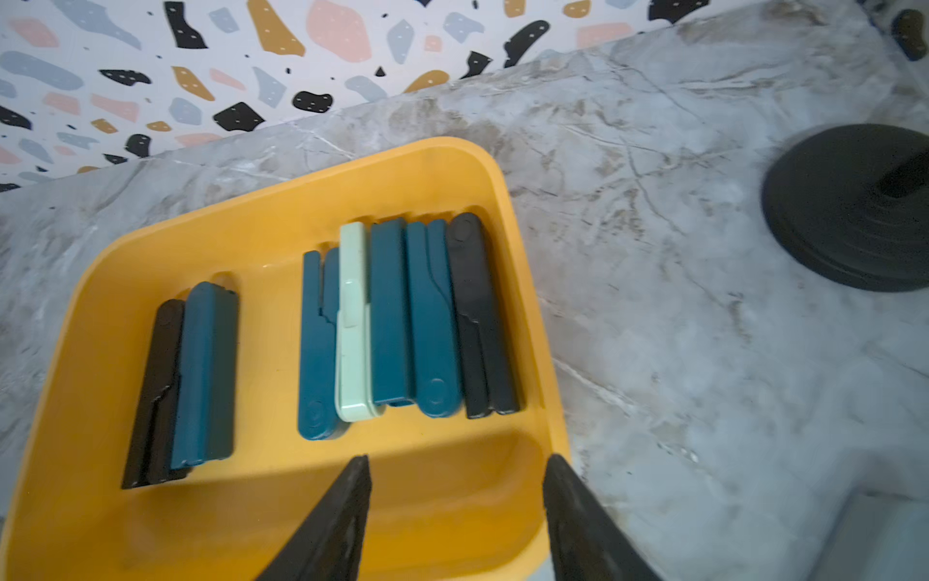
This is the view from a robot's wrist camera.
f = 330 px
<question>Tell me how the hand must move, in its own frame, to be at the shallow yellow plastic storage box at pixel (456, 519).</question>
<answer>left by 2 millimetres, down by 124 millimetres, forward by 59 millimetres</answer>
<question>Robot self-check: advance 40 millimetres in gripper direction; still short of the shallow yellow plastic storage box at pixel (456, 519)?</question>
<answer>yes</answer>
